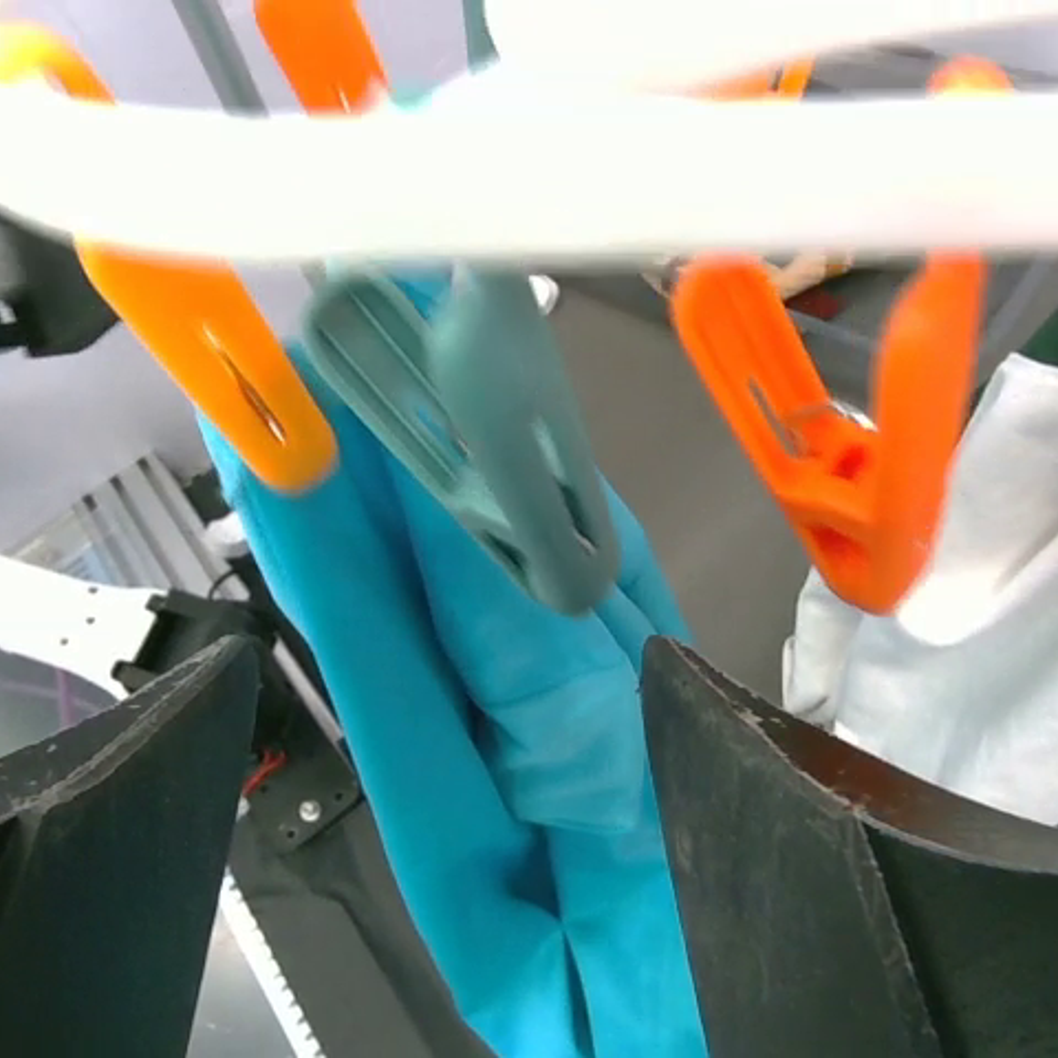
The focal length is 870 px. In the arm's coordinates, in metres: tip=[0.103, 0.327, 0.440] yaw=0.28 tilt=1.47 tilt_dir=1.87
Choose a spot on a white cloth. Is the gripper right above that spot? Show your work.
White cloth: pixel (920, 684)
Going straight down, the gripper lands at: (621, 979)
Offset right in the picture ≈ 0.147 m
Offset up in the picture ≈ 0.084 m
Picture right, in the arm's axes = (cos(yaw), sin(yaw)) = (cos(0.28), sin(0.28)) = (0.961, 0.276)
Picture up, in the arm's axes = (-sin(yaw), cos(yaw)) = (-0.276, 0.961)
Move = offset right * picture right + offset up * picture up = 0.147 * (0.961, 0.276) + 0.084 * (-0.276, 0.961) = (0.118, 0.121) m
Target = tip + move = (0.103, 0.327) + (0.118, 0.121) = (0.221, 0.448) m
Distance to move = sqrt(0.118^2 + 0.121^2) = 0.169 m
Lined up (within 0.02 m)? 0.169 >= 0.02, so no
